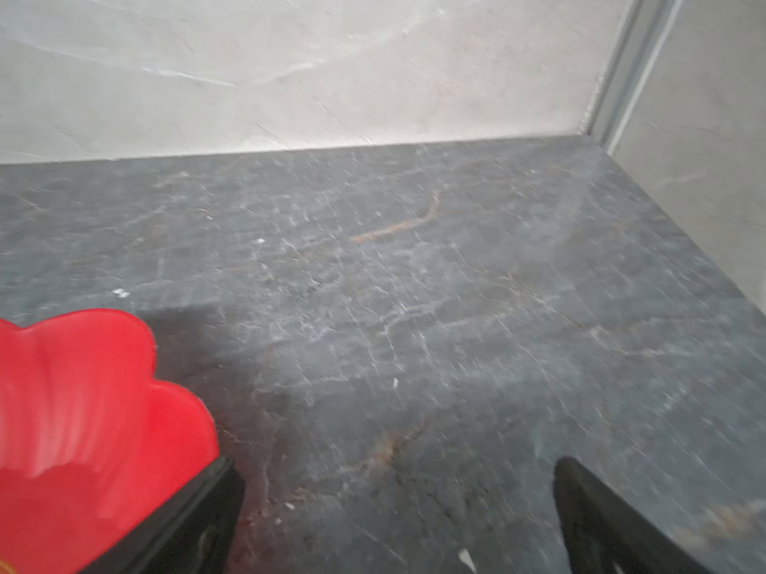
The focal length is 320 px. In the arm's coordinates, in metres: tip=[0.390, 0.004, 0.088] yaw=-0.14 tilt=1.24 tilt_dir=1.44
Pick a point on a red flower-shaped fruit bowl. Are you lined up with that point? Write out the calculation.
Red flower-shaped fruit bowl: at (57, 397)
Spot straight below the gripper: (403, 525)
Error right in the image ≈ -0.184 m
Error up in the image ≈ 0.050 m
Image right, in the arm's axes = (cos(yaw), sin(yaw)) = (cos(-0.14), sin(-0.14)) = (0.990, -0.140)
Image up, in the arm's axes = (-sin(yaw), cos(yaw)) = (0.140, 0.990)
Move = error right × image right + error up × image up = -0.184 × (0.990, -0.140) + 0.050 × (0.140, 0.990) = (-0.175, 0.075) m
Goal = tip + move = (0.390, 0.004) + (-0.175, 0.075) = (0.215, 0.079) m
Length of the move = √((-0.175)² + 0.075²) = 0.190 m
Lined up (within 0.02 m)? 0.190 ≥ 0.02, so no
